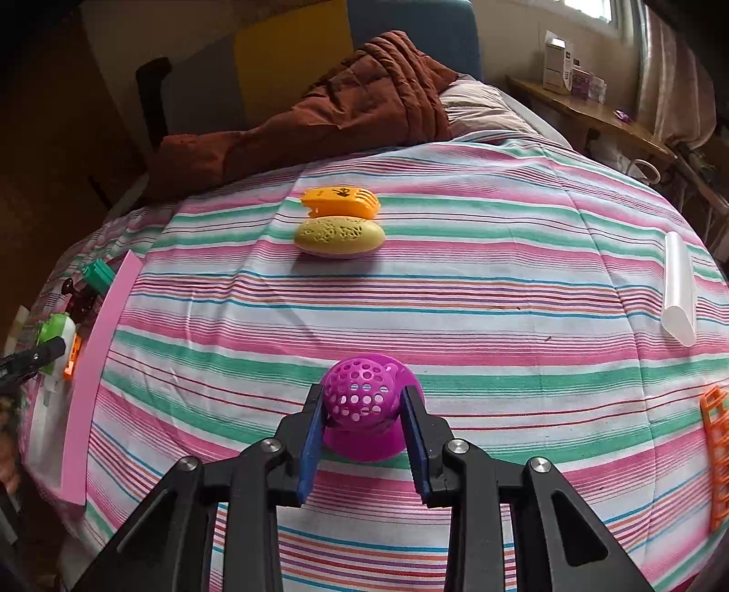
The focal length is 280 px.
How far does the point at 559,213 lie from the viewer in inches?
8.74

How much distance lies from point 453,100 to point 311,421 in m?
0.548

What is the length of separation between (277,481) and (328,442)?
0.223 ft

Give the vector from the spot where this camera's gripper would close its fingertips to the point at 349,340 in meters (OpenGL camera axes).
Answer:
(-0.010, 0.022, -0.054)

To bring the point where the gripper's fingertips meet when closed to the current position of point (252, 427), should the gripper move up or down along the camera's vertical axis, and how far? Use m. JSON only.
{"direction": "down", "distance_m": 0.031}

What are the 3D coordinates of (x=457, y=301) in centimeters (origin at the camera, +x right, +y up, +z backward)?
(6.6, 1.2, -18.8)

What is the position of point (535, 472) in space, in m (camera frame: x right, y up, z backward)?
(0.050, -0.044, -0.060)

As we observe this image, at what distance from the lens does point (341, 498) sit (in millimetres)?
126

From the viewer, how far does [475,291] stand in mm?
190

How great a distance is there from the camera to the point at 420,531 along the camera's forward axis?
0.111 m

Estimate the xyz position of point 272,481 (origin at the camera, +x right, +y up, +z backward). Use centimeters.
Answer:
(-2.5, -4.5, -6.4)

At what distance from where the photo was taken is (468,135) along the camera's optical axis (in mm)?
328

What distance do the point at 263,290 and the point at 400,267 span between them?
111mm

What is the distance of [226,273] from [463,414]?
22.6cm

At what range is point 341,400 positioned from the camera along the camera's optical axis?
3.98 inches

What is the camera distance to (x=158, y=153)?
0.948ft

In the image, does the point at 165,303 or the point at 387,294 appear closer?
the point at 387,294

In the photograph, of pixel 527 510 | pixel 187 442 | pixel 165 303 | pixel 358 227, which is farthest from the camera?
pixel 165 303

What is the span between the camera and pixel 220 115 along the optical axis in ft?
2.218

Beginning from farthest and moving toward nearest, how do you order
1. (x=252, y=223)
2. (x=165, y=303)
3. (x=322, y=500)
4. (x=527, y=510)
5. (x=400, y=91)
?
(x=400, y=91)
(x=252, y=223)
(x=165, y=303)
(x=322, y=500)
(x=527, y=510)

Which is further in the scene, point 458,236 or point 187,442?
point 458,236

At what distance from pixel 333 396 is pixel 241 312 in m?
0.139

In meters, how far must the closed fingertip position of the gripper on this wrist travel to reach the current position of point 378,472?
0.046

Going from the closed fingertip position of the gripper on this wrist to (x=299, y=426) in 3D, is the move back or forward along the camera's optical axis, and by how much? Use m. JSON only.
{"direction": "back", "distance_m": 0.042}

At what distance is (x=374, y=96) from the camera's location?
0.999 ft

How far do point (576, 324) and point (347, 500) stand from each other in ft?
0.623
